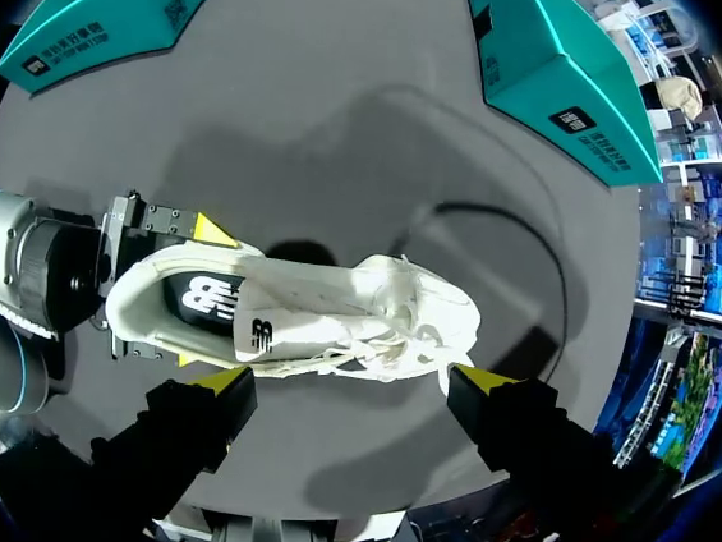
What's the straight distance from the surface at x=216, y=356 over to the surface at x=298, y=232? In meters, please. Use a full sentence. The vector from the surface at x=216, y=356 to the surface at x=298, y=232 has a length of 0.13 m.
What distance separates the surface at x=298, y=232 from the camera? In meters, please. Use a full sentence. The camera is separated from the surface at x=298, y=232 by 0.24 m.
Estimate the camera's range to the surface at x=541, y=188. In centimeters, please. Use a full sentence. Seen from the camera, the surface at x=541, y=188 lies at a depth of 30 cm.
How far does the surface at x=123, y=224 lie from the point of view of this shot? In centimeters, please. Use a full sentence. The surface at x=123, y=224 lies at roughly 14 cm from the camera.
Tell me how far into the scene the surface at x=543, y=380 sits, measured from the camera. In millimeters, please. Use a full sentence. The estimated depth of the surface at x=543, y=380 from the camera is 341 mm.
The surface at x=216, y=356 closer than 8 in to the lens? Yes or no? Yes.
